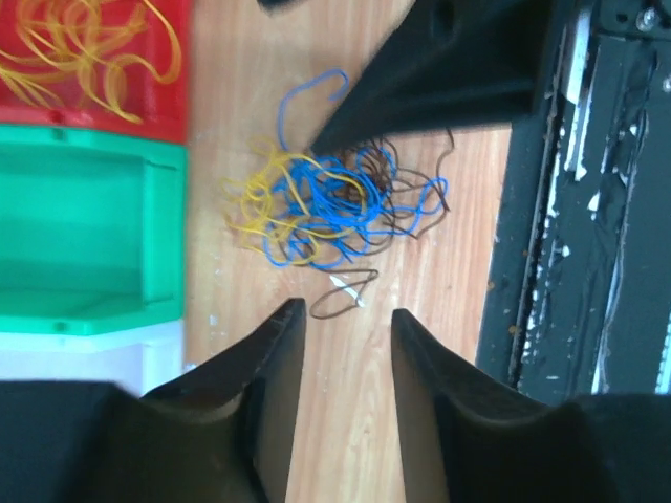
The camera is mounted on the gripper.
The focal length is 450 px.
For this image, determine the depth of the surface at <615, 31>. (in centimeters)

The camera sees the surface at <615, 31> at a depth of 33.5 centimeters.

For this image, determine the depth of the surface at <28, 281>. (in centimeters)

The camera sees the surface at <28, 281> at a depth of 34.3 centimeters.

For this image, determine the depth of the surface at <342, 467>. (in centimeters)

The camera sees the surface at <342, 467> at a depth of 37.0 centimeters.

